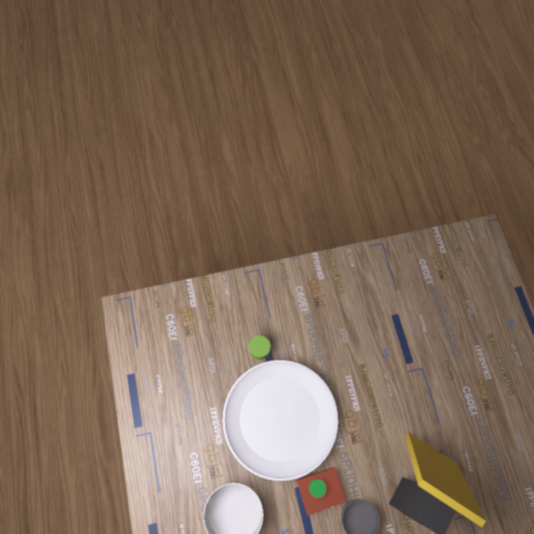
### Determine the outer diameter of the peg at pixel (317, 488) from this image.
4cm.

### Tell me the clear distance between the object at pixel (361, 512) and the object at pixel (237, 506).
17cm.

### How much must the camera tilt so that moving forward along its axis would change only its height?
18 degrees.

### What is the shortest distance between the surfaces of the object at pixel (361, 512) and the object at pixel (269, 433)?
10cm.

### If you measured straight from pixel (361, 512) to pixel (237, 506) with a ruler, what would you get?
27cm.

